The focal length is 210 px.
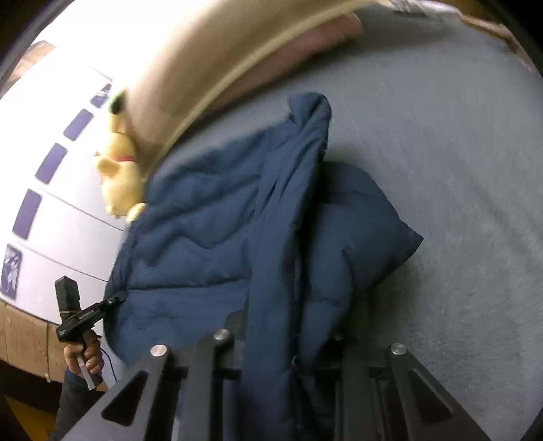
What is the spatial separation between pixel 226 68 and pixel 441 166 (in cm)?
46.8

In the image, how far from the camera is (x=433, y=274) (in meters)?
0.117

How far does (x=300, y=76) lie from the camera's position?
1.127 ft

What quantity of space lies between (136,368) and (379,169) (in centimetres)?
22.6

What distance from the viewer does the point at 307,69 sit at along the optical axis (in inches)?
13.37

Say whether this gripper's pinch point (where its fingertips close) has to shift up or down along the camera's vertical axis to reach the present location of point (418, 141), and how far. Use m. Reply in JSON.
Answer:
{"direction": "up", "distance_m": 0.135}

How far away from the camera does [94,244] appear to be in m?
1.014

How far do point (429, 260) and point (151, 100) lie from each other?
685 mm

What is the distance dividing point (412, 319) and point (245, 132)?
38.4cm

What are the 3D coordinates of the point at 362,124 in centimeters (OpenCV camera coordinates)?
(10.6, -13.6, 20.6)

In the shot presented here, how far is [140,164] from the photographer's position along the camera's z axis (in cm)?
66.2

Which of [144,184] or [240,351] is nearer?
[240,351]

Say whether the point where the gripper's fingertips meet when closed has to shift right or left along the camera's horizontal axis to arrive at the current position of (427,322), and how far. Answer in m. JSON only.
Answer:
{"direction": "right", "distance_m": 0.106}

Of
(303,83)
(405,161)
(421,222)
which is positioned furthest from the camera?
(303,83)

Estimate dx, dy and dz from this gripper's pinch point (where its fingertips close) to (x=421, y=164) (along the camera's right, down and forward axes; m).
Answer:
(0.135, -0.105, 0.019)

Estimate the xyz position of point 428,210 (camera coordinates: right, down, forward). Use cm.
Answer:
(12.5, -2.3, 13.3)

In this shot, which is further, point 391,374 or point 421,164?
point 421,164

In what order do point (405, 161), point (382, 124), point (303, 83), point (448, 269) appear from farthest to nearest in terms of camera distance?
point (303, 83) → point (382, 124) → point (405, 161) → point (448, 269)

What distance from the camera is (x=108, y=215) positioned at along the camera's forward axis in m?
1.124

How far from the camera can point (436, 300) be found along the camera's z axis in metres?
0.109

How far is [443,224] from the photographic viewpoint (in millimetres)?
122

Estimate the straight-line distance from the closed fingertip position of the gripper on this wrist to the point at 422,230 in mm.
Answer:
122

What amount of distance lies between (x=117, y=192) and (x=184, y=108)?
12.46 inches

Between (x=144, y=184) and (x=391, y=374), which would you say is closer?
(x=391, y=374)

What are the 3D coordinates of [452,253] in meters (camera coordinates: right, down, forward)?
(0.132, 0.011, 0.111)

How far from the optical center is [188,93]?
1.349 feet

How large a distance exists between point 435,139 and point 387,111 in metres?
0.075
